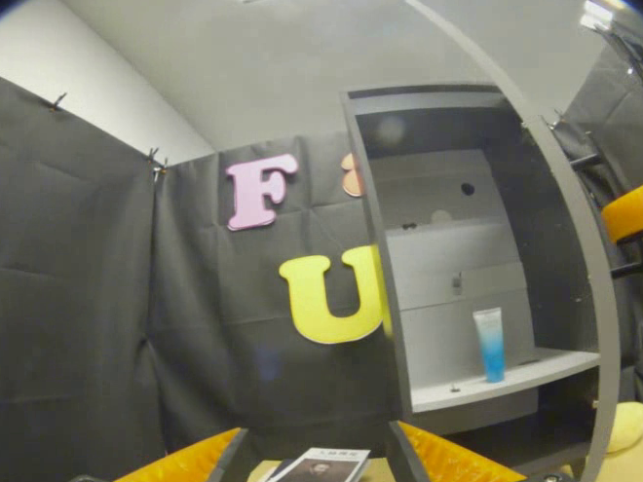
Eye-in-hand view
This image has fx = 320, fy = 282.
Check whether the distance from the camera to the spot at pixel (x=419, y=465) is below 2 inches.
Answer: nope
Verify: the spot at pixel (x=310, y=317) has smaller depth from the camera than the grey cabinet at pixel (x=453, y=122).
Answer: nope
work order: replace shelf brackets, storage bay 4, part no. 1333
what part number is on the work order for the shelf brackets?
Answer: the part number is 1333.
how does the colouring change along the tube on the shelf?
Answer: it fades from white at the top to blue at the bottom.
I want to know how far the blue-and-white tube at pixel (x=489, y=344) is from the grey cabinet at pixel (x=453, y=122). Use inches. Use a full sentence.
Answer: distance from the blue-and-white tube at pixel (x=489, y=344) to the grey cabinet at pixel (x=453, y=122) is roughly 21.9 inches
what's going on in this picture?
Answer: a wide-angle view from a gripper with orange-padded fingers shows an open grey cabinet holding a tube, with big colourful letters on black cloth behind it.
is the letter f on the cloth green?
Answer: no, the f is pink.
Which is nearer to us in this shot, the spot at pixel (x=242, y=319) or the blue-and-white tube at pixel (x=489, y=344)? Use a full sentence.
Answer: In this photo, of the spot at pixel (x=242, y=319) and the blue-and-white tube at pixel (x=489, y=344), the one closer to the camera is the blue-and-white tube at pixel (x=489, y=344).
